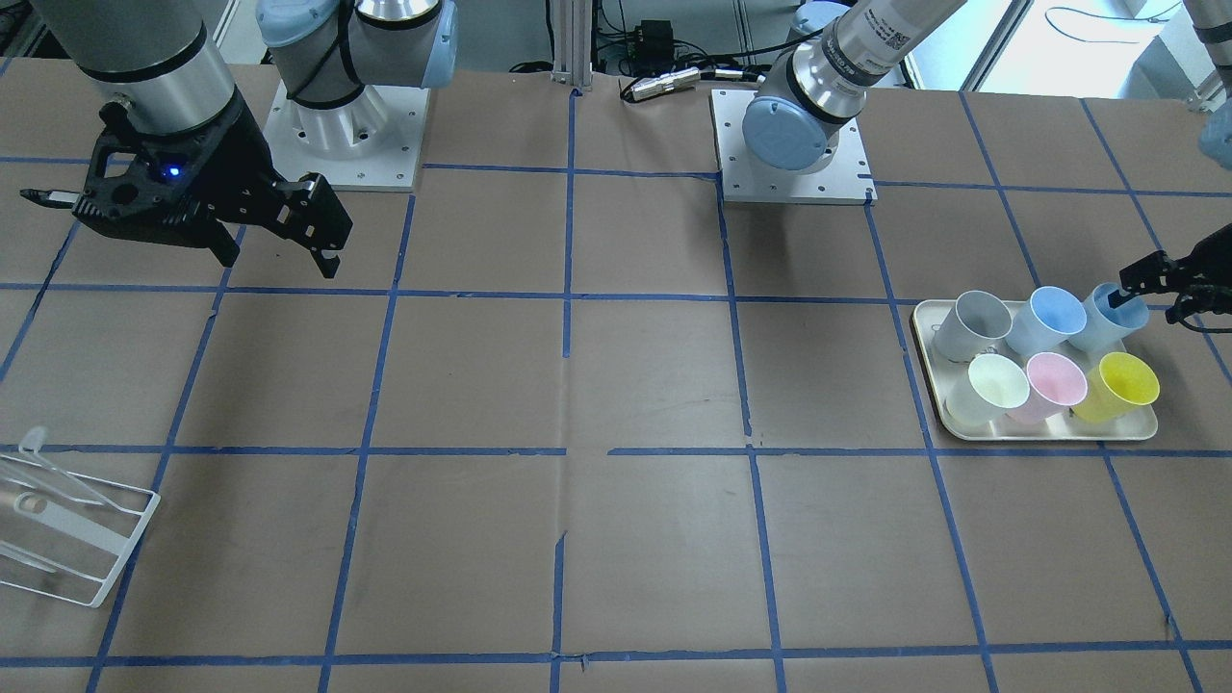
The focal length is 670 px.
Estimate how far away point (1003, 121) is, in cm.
120.7
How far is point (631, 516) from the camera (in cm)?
81.3
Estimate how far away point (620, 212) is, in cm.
105.0
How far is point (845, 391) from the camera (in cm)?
91.1
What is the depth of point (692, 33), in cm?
231.2
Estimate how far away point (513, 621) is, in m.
0.747
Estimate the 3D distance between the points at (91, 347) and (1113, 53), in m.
3.330
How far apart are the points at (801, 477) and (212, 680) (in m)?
0.699
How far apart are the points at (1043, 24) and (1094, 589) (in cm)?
267.0
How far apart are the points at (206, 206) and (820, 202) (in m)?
0.870
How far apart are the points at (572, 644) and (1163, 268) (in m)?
0.853
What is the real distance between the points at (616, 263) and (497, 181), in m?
0.246
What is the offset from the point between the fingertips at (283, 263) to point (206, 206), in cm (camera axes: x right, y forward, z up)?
-1.6, -8.5, 3.2
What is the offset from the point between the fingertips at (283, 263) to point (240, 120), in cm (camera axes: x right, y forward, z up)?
3.9, -13.7, 7.9
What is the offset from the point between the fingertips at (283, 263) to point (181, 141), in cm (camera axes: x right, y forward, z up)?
1.8, -16.6, 5.5
